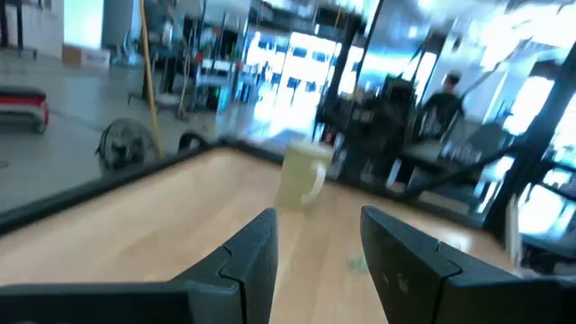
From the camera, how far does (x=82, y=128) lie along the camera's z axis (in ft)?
10.316

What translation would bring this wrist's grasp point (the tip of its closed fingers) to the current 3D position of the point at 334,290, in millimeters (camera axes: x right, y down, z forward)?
(47, 144, 269)

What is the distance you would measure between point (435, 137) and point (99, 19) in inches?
262.74

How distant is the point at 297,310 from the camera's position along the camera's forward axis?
32.9cm

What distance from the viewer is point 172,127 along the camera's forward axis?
379.0cm

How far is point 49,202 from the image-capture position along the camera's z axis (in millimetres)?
371

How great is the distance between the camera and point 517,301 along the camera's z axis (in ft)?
0.136

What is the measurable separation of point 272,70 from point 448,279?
491.5 cm

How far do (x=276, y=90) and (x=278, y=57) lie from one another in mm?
518

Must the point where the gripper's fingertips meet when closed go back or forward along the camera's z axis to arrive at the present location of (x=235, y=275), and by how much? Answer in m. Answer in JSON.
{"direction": "back", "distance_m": 0.050}

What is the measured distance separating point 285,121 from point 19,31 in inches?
188.16

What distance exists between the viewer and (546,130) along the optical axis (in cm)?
63.6

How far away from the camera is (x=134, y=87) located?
204.32 inches

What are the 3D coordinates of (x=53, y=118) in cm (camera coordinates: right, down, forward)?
(-263.5, -52.3, 320.6)

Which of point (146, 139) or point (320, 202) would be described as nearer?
point (320, 202)

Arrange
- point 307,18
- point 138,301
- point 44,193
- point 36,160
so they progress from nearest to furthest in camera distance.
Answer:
point 138,301 → point 44,193 → point 36,160 → point 307,18

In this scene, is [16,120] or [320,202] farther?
[16,120]

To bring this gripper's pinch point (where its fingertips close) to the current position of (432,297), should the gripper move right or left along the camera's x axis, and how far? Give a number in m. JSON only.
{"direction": "right", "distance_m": 0.021}

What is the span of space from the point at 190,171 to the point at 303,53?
4.348 m

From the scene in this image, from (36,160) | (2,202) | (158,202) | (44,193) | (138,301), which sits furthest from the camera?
(36,160)

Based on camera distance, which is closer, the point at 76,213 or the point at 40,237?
the point at 40,237

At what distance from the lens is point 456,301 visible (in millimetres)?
54

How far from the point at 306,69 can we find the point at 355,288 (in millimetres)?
4535

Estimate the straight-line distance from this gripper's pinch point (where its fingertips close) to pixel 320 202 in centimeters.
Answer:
53.2

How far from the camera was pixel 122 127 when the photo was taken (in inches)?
69.16

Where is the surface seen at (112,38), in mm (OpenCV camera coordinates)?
(-3402, -2437, 5530)

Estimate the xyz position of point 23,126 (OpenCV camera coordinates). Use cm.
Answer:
(-259.7, -37.9, 280.9)
